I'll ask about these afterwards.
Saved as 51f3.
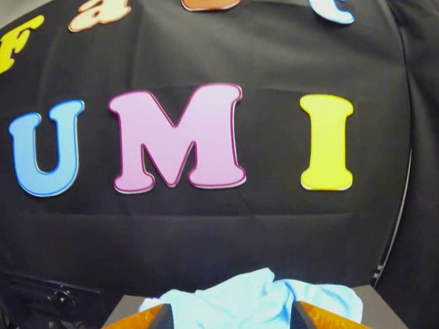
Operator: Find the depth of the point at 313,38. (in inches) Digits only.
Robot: 23.4
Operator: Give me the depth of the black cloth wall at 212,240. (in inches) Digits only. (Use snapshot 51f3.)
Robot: 24.2
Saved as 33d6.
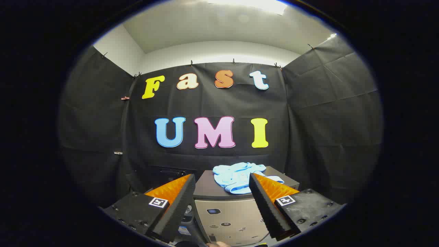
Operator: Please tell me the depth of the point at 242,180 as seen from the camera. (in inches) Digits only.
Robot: 15.2
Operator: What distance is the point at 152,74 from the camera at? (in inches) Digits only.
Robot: 42.6
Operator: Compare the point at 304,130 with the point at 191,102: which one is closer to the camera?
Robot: point at 304,130
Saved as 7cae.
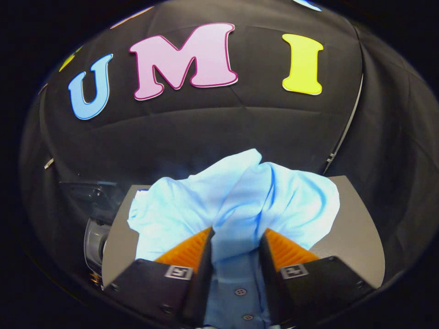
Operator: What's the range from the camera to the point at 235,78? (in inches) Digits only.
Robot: 15.1
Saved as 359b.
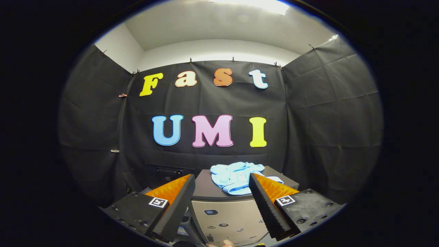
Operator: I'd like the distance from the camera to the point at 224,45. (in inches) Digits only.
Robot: 47.1
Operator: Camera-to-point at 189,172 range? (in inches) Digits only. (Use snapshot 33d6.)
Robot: 23.5
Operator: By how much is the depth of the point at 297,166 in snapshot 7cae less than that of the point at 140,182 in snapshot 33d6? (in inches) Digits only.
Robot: 8.2
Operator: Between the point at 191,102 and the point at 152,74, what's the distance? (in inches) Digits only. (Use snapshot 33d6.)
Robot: 31.5
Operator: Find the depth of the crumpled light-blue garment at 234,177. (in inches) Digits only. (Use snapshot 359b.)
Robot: 16.0
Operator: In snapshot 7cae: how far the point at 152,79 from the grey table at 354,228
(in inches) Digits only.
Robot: 24.7
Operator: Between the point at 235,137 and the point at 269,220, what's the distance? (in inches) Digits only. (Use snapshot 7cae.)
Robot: 16.9
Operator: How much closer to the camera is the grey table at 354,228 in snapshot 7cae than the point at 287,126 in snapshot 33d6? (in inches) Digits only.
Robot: 33.7
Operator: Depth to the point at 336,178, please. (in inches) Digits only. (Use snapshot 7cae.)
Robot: 7.3
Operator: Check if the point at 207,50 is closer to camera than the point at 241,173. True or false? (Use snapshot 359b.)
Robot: False
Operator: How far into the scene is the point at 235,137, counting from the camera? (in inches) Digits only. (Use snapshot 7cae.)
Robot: 20.7
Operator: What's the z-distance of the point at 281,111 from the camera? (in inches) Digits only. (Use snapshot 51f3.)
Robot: 23.9
